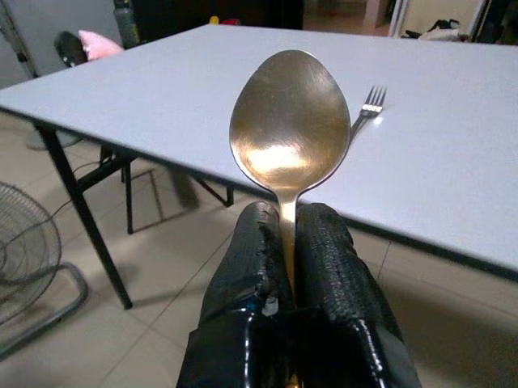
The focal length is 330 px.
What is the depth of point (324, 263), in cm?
6.6
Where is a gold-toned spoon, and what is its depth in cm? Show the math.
Location: (290, 129)
Edges: (230, 146), (323, 181)
Apparent size = sqrt((323 - 230)^2 + (181 - 146)^2) = 99 px
Actual size: about 3.5 cm
Distance from the camera = focal length * actual size / apparent size = 330 * 3.5 / 99 = 11.7 cm
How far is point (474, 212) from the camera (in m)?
0.274
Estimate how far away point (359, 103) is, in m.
0.443
